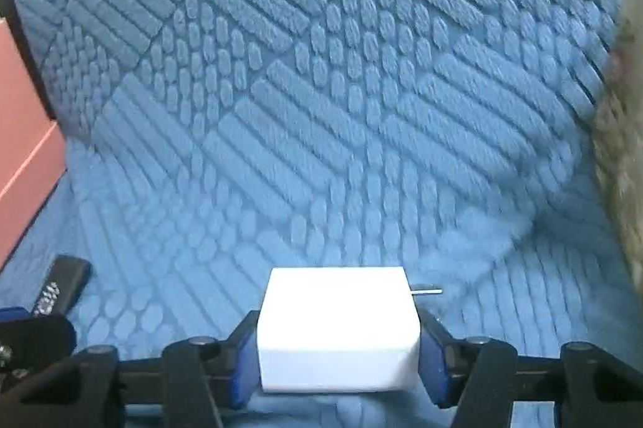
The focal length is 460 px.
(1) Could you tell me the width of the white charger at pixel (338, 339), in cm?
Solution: 4.6 cm, roughly.
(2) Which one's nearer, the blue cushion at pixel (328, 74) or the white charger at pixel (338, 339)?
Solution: The white charger sits closer.
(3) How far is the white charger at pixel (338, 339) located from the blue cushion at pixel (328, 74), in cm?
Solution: 15.4 cm or so.
